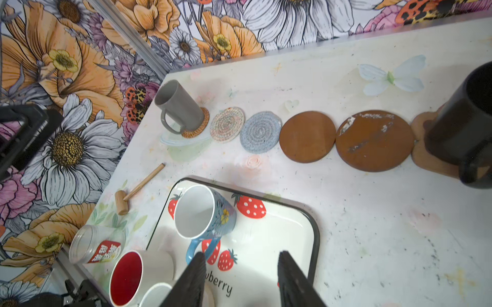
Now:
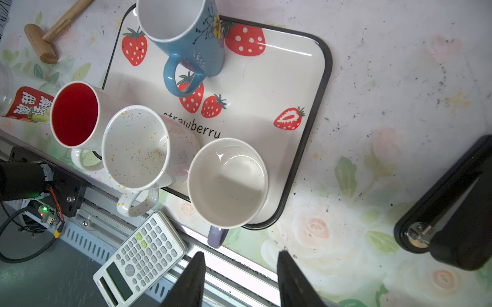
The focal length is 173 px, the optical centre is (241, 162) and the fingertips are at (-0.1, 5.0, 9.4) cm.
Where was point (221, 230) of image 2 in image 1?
out of view
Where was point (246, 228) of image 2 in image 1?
out of view
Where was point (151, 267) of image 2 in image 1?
out of view
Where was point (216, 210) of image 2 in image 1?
out of view
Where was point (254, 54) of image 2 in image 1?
[258, 217]
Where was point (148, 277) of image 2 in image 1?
out of view
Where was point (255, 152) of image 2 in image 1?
out of view
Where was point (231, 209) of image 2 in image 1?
out of view
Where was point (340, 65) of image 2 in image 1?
[329, 231]
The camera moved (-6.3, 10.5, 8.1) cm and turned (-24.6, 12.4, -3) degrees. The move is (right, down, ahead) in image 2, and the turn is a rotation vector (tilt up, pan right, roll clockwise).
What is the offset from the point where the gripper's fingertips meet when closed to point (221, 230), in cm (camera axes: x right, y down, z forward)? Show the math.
Match in image 1: out of view, so can't triangulate
Depth: about 18.7 cm
Right of the camera: about -2.1 cm
Down from the camera: about 6.9 cm
From the fingertips = (right, down, depth) - fingertips = (-2.1, 6.9, 18.7) - (-0.1, 5.0, 9.4) = (-2.0, 1.9, 9.3) cm
Is that point where the fingertips would close? no
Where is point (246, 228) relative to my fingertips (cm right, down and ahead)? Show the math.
Match in image 1: out of view, so can't triangulate
Depth: about 24.5 cm
Right of the camera: about 0.8 cm
Down from the camera: about 8.7 cm
From the fingertips = (right, down, depth) - fingertips = (0.8, 8.7, 24.5) - (-0.1, 5.0, 9.4) = (0.9, 3.7, 15.1) cm
Is that point where the fingertips would close? no
